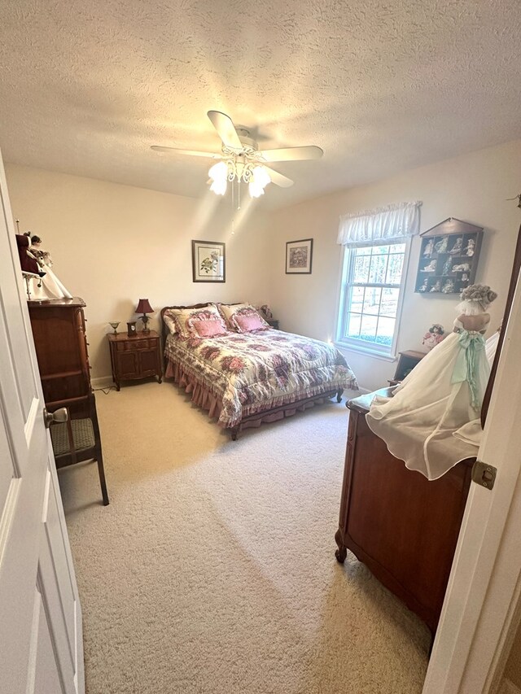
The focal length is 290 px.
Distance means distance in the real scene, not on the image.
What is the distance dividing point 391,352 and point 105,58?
10.8 feet

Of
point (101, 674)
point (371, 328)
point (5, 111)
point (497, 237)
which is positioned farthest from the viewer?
point (371, 328)

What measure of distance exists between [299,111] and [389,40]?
685mm

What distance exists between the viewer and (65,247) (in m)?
3.31

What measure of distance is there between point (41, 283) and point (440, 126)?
2.91m

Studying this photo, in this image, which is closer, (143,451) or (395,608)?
(395,608)

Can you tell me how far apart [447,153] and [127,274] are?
11.9 ft

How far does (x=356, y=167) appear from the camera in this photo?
111 inches

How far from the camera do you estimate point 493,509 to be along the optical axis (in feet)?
2.34

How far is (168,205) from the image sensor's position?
3855 millimetres

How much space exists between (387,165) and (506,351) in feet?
9.15

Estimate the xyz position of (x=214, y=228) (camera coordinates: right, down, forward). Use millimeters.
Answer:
(-680, -1758, 4266)

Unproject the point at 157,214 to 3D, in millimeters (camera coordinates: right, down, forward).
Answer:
(-1358, -1750, 3803)

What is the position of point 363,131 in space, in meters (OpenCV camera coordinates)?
(0.77, -1.61, 2.15)

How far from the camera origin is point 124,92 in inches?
69.2

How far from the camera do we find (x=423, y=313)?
2.92 metres

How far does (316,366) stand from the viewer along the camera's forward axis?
3.09 m

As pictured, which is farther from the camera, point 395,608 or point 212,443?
point 212,443

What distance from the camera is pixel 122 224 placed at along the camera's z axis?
3605mm

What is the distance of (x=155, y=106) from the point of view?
6.26ft

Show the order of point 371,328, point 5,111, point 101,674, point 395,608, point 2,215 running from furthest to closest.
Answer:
point 371,328 → point 5,111 → point 395,608 → point 101,674 → point 2,215

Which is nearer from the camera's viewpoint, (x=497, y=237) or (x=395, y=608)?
(x=395, y=608)

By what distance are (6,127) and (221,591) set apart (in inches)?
133
